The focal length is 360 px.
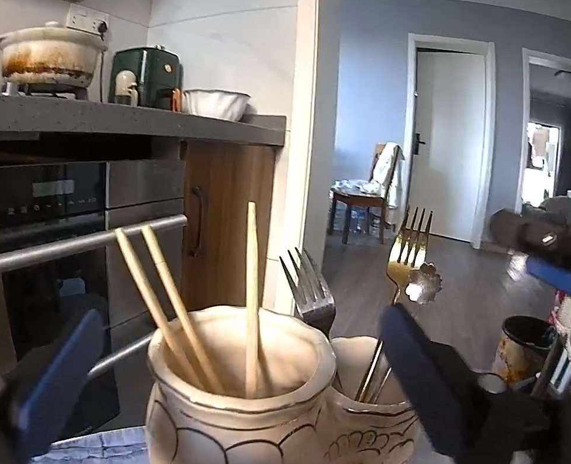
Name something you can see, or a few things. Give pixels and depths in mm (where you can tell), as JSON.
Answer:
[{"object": "double utensil holder", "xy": [242, 421], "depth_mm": 123}, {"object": "chopsticks", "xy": [252, 297]}]

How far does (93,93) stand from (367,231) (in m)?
2.83

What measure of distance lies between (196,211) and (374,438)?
0.64 m

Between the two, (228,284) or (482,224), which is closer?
(228,284)

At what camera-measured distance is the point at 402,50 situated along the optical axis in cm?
324.2

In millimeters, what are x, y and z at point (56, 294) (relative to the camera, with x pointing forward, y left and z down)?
(441, 325, 96)

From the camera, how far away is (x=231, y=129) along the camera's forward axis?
2.530 ft

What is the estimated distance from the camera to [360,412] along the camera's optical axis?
0.17 m

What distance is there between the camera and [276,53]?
1.01m

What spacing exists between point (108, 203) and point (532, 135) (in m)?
4.33

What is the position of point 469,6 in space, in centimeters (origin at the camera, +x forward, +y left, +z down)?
(286.5, -200.2, -225.2)

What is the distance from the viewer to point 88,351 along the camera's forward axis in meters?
0.09

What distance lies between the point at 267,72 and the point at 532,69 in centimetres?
372.8

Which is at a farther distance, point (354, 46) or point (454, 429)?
point (354, 46)

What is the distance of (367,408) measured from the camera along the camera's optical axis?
17.3 centimetres

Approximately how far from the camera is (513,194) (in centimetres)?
310.7

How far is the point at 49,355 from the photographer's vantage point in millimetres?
75

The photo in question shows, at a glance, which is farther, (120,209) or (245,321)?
(120,209)
